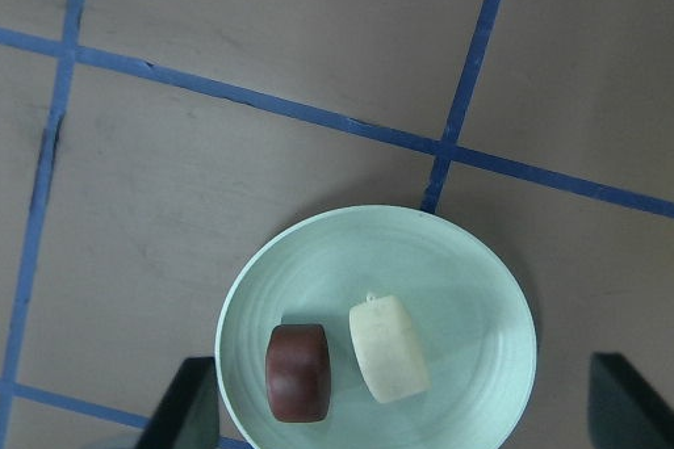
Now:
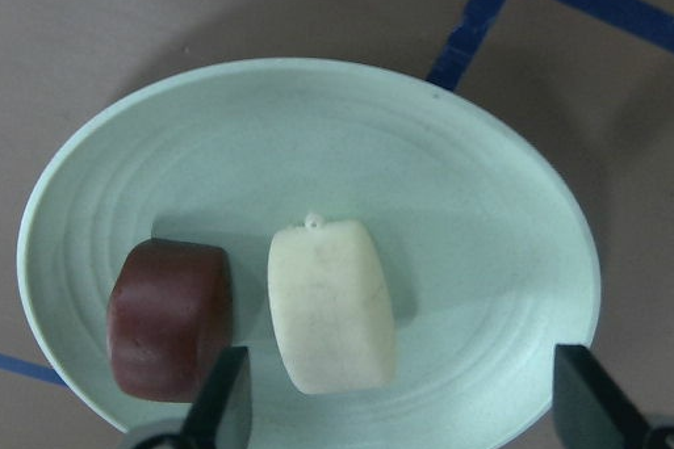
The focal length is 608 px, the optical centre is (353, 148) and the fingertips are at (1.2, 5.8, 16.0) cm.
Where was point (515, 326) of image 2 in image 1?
[497, 356]
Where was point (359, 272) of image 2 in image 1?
[398, 317]
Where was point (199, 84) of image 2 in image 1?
[309, 225]
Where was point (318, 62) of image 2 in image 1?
[363, 207]
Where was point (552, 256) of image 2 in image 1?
[504, 303]
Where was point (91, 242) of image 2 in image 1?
[248, 330]
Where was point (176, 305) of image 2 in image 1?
[301, 355]
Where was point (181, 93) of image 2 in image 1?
[300, 232]
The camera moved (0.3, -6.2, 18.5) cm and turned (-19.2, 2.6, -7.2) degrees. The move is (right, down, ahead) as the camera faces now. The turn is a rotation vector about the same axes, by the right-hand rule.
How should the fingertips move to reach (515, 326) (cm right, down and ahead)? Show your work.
Match in image 1: (497, 356)
Lens distortion: small
With the camera's turn undone = (497, 356) rotated by (19.2, -2.6, 7.2) degrees = (448, 158)
Parallax in y = 158 − 326 = -168 px
Pixels from centre = 158 − 148 = 10 px
Depth = (focal length × move down − pixels from centre × move ahead) / parallax = (608 × (-6.2) − 10 × 18.5) / (-168) = (-3769.6 − 185) / (-168) = -3954.6 / (-168) = 23.5 cm
Right of the camera = (x − centre x) × depth / focal length = (515 − 353) × 23.5 / 608 = 6.3 cm
Down from the camera = (y − centre y) × depth / focal length = (326 − 148) × 23.5 / 608 = 6.9 cm
From the fingertips = (right, down, depth) − fingertips = (6.3, 6.9, 23.5) − (1.2, 5.8, 16.0) = (5.1, 1.1, 7.5) cm
Would the fingertips close on that exact spot? no
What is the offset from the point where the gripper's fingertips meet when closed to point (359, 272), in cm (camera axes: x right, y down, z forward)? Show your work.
Match in image 1: (398, 317)
Lens distortion: small
With the camera's turn undone = (398, 317) rotated by (19.2, -2.6, 7.2) degrees = (361, 112)
Parallax in y = 112 − 272 = -160 px
Pixels from centre = 112 − 148 = -36 px
Depth = (focal length × move down − pixels from centre × move ahead) / parallax = (608 × (-6.2) − (-36) × 18.5) / (-160) = (-3769.6 − (-666)) / (-160) = -3103.6 / (-160) = 19.4 cm
Right of the camera = (x − centre x) × depth / focal length = (359 − 353) × 19.4 / 608 = 0.2 cm
Down from the camera = (y − centre y) × depth / focal length = (272 − 148) × 19.4 / 608 = 4.0 cm
From the fingertips = (right, down, depth) − fingertips = (0.2, 4.0, 19.4) − (1.2, 5.8, 16.0) = (-1.0, -1.8, 3.4) cm
Would the fingertips close on that exact spot? no
